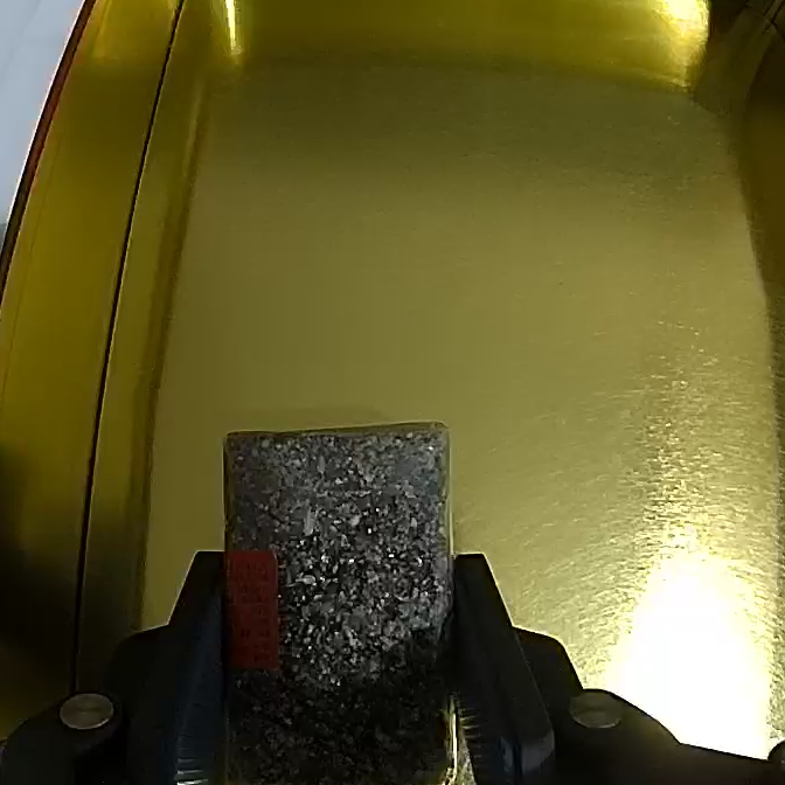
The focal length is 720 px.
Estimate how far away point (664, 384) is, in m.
0.144
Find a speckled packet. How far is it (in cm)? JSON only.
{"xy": [339, 533], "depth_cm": 10.7}
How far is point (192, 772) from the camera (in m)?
0.076
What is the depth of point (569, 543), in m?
0.136
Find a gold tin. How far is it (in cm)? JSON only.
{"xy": [134, 159], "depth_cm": 14.6}
